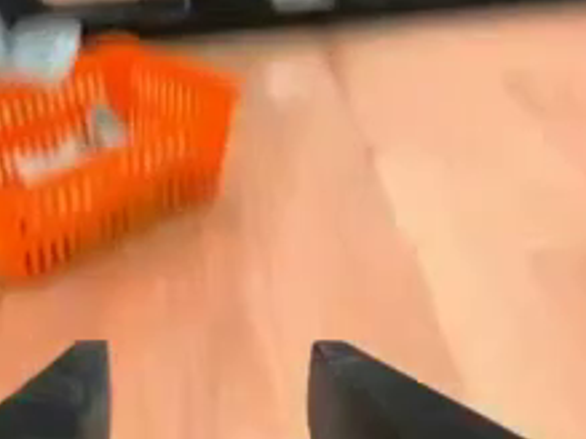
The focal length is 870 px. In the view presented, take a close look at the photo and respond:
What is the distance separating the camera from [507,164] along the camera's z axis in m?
0.475

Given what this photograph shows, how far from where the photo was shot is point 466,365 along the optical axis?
0.346 m

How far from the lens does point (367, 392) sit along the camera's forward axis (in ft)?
0.300

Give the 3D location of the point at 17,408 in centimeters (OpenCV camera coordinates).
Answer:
(-2.6, 1.8, 8.0)

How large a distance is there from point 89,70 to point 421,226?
0.668 ft

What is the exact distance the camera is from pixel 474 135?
502 mm

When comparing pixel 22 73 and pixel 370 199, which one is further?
pixel 370 199

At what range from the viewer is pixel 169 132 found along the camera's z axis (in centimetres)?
41.1

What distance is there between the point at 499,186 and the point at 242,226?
12.9cm

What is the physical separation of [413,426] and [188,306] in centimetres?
29.9

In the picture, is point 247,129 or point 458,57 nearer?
point 247,129

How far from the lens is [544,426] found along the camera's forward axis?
320 mm

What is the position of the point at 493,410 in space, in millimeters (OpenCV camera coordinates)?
(69, 68, 326)

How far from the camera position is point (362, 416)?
0.294 ft

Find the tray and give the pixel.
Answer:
(68, 151)

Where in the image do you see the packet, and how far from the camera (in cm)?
[25,49], 38.7 cm

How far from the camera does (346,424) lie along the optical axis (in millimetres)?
94

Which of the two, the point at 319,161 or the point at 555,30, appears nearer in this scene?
the point at 319,161

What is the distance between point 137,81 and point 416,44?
21.9cm
